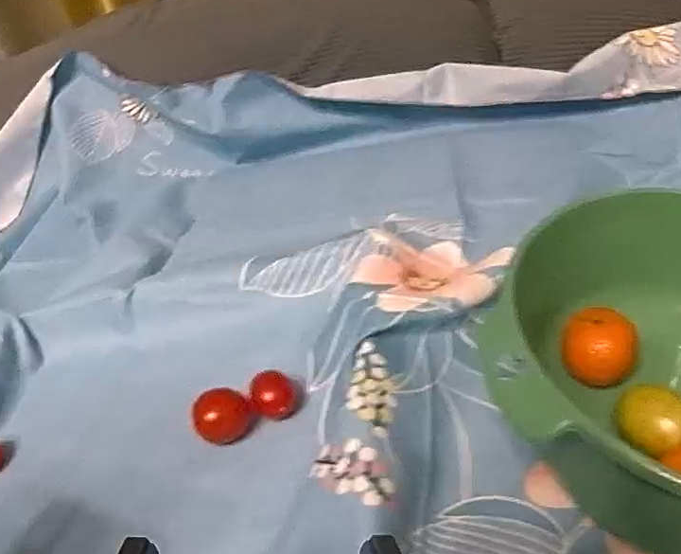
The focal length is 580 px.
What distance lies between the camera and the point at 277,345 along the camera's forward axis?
14.08 inches

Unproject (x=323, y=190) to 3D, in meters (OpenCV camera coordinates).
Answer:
(-0.014, -0.079, 0.530)

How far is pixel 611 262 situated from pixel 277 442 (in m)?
0.210

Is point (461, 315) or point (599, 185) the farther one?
point (599, 185)

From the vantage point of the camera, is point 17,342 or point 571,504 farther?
point 17,342

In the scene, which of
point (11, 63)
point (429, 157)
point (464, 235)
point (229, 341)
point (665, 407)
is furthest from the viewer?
point (11, 63)

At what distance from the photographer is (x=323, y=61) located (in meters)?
0.611

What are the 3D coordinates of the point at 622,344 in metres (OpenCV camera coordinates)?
(0.143, 0.027, 0.269)

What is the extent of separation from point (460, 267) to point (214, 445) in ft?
0.636

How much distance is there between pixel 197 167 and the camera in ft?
2.126

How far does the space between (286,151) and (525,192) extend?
0.278 metres

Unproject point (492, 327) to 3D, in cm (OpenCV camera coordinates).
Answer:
(6.2, 1.9, 23.2)

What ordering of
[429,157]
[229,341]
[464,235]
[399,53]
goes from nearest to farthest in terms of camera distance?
[229,341] < [464,235] < [429,157] < [399,53]

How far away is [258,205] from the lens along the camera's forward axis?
0.532m

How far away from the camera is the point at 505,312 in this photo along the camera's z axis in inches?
9.13

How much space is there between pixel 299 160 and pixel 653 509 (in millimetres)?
506

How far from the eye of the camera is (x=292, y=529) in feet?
0.782

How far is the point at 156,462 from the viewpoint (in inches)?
11.75

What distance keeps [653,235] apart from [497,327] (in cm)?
14.1

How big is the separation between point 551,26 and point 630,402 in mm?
471

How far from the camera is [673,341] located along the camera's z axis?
0.291 m

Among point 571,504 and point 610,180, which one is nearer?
point 571,504

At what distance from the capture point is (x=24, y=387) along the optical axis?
37.9 cm
